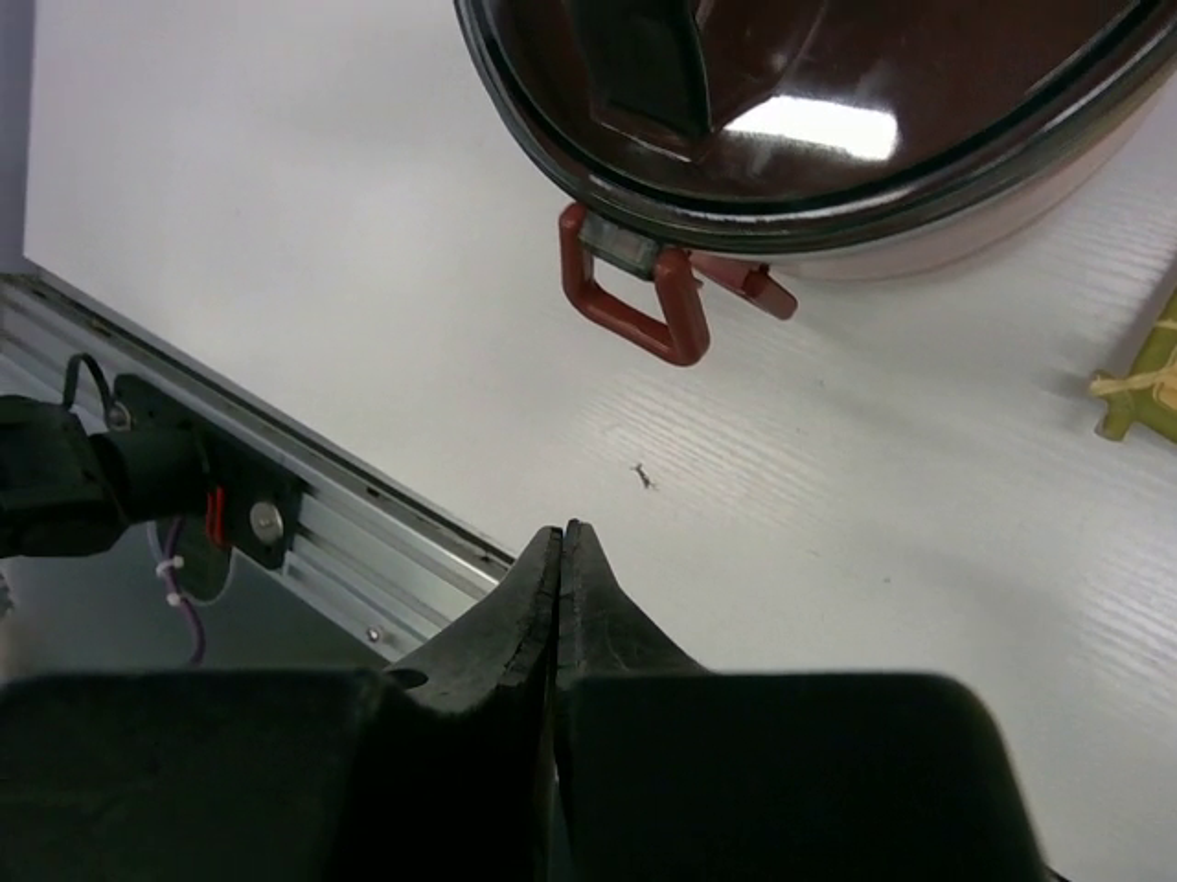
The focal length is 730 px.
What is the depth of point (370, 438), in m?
0.427
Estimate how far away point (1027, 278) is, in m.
0.257
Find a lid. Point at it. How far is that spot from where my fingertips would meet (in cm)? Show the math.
Where the fingertips would meet: pixel (566, 540), depth ≈ 14.9 cm
Lid: pixel (705, 120), depth ≈ 12.1 cm
Forward = object depth - fingertip depth = 12.1 - 14.9 = -2.8 cm
Right of the fingertips ≈ 2.4 cm
Down from the fingertips ≈ -7.4 cm
Distance = √(forward² + right² + down²) = √((-2.8)² + 2.4² + (-7.4)²) = 8.3 cm
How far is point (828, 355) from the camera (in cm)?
29.4
